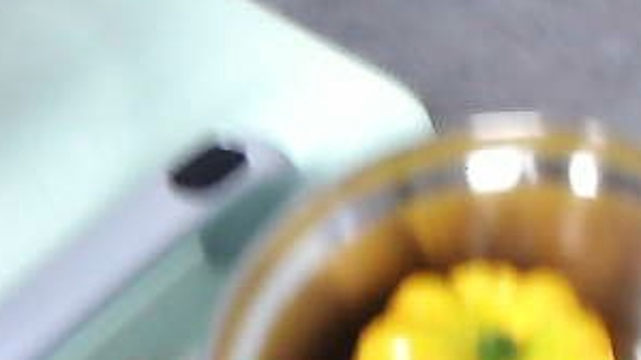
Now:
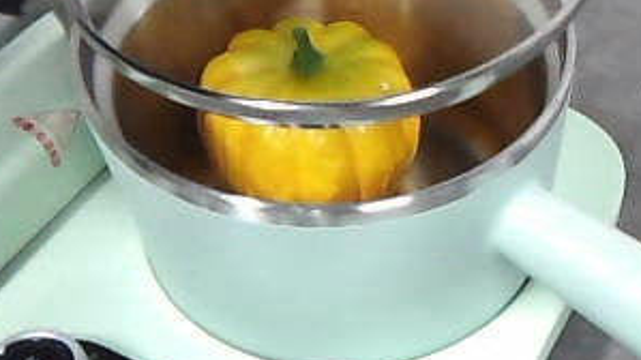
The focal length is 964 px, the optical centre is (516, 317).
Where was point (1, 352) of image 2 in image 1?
out of view
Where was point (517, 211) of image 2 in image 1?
out of view
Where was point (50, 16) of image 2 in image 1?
[188, 228]
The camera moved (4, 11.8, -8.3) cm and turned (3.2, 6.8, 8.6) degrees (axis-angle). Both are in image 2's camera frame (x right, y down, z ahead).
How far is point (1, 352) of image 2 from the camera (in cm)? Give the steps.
Same point in image 1: out of view, so can't triangulate
Depth by eye ≈ 30.6 cm
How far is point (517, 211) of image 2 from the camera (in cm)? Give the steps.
Same point in image 1: out of view, so can't triangulate
Depth by eye ≈ 30.0 cm
